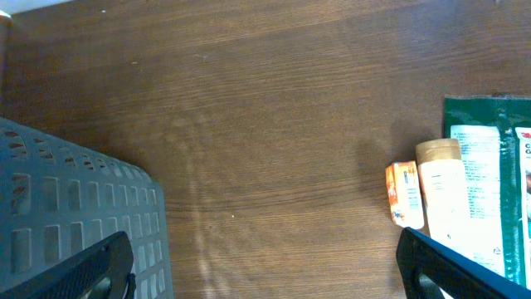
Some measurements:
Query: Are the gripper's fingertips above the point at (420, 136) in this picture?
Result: No.
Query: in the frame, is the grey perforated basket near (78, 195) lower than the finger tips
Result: No.
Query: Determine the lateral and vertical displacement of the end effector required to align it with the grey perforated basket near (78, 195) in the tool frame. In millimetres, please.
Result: Move 156 millimetres to the left and 59 millimetres down.
